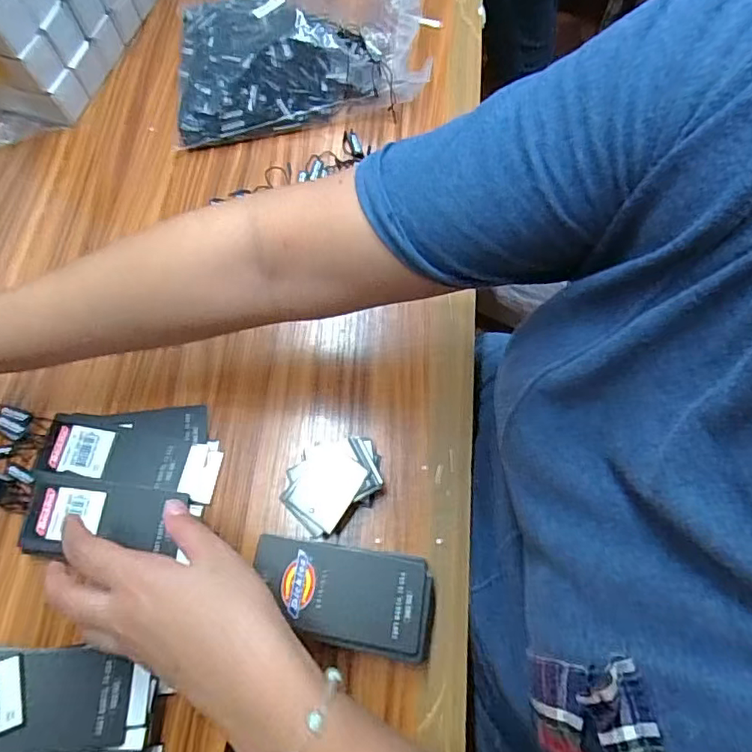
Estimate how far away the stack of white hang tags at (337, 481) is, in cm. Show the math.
Opposite edges: (294, 518), (372, 442)
True size ≈ 7.8 cm
Size in the image = sqrt((372 - 294)^2 + (518 - 442)^2) = 109 px
Focal length ≈ 540 px
Distance = focal length * true size / size in the image = 540 * 7.8 / 109 = 38.6 cm
